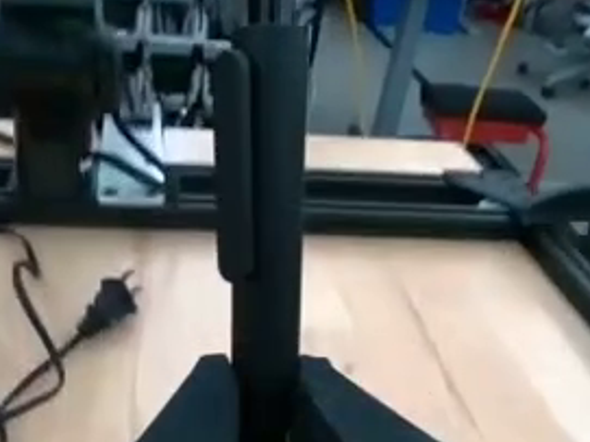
(1) What's the distance from my viewpoint to pixel (423, 353)? [cm] Reply in plain English.
Solution: That's 43.8 cm.
(2) At what distance from the camera does pixel (262, 371) appear? [cm] Reply in plain English.
Solution: It's about 9.7 cm away.
(3) Check the photo: how much farther is pixel (207, 1) than pixel (85, 129)? [cm] Reply in plain English.
Solution: Pixel (207, 1) sits 155.5 cm further back.
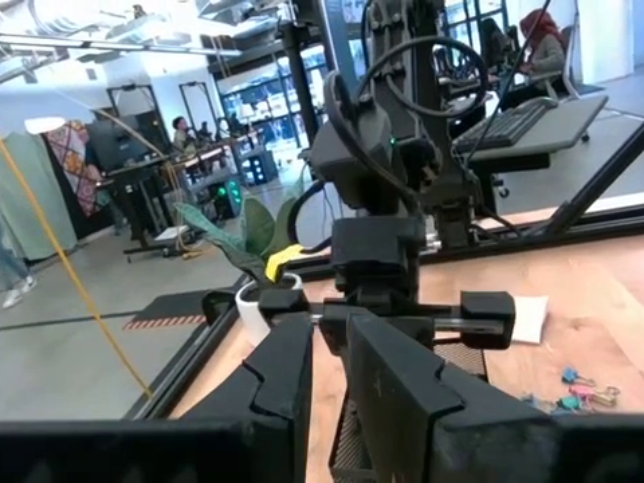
(4) What's the distance from my viewpoint to pixel (15, 116)? [cm] Reply in plain English.
Solution: That's 477.2 cm.
(5) At what distance from the camera does pixel (303, 374) appear? [cm] Reply in plain English.
Solution: It's about 7.4 cm away.
(6) Check the photo: how much farther is pixel (153, 374) than pixel (396, 32)? [cm] Reply in plain English.
Solution: Pixel (153, 374) sits 178.4 cm further back.
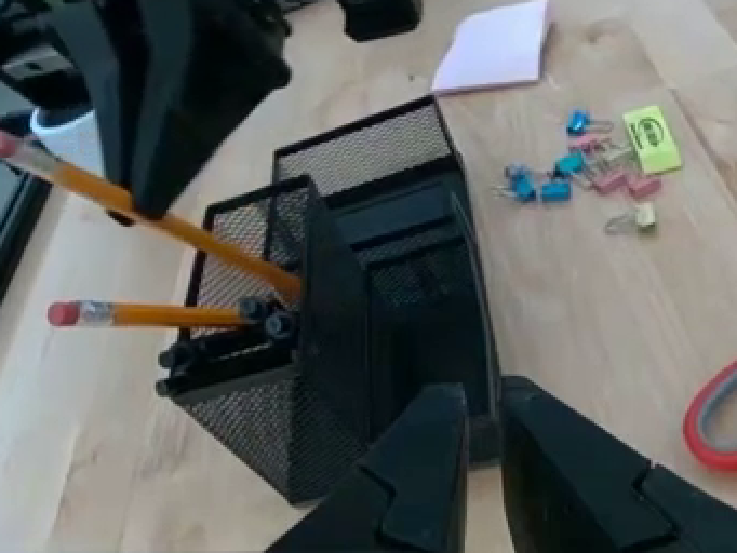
(7) What's the distance from my viewpoint to pixel (558, 264)? [cm] Reply in plain English.
Solution: That's 34.4 cm.
(8) At what distance from the camera does pixel (541, 484) appear? [cm] Reply in plain English.
Solution: It's about 8.1 cm away.
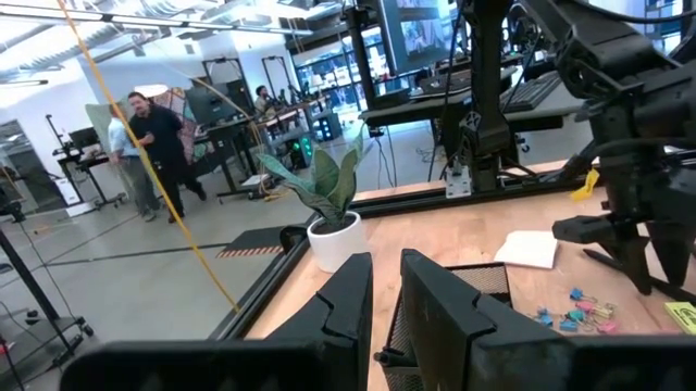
(9) What's the distance from my viewpoint to pixel (676, 298)? [cm] Reply in plain English.
Solution: That's 36.3 cm.
(10) At what distance from the camera does pixel (362, 314) appear? [cm] Reply in plain English.
Solution: It's about 7.0 cm away.
